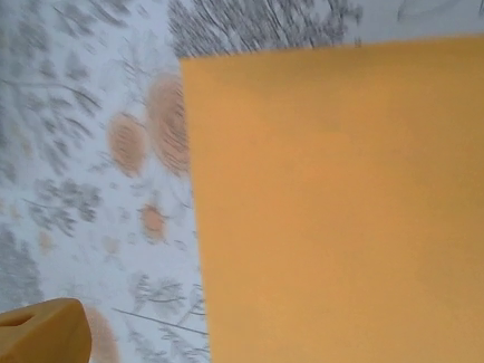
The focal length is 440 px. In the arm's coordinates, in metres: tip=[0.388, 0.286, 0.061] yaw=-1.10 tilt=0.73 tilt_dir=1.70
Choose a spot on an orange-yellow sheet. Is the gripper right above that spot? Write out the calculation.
Orange-yellow sheet: at (391, 189)
Spot straight below the gripper: (394, 253)
Offset right in the image ≈ -0.002 m
Offset up in the image ≈ 0.019 m
Image right, in the arm's axes = (cos(yaw), sin(yaw)) = (cos(-1.10), sin(-1.10)) = (0.454, -0.891)
Image up, in the arm's axes = (-sin(yaw), cos(yaw)) = (0.891, 0.454)
Move = offset right * image right + offset up * image up = -0.002 * (0.454, -0.891) + 0.019 * (0.891, 0.454) = (0.016, 0.010) m
Goal = tip + move = (0.388, 0.286) + (0.016, 0.010) = (0.404, 0.296) m
Length of the move = sqrt(0.016^2 + 0.010^2) = 0.019 m
Lined up (within 0.02 m)? 0.019 < 0.02, so yes
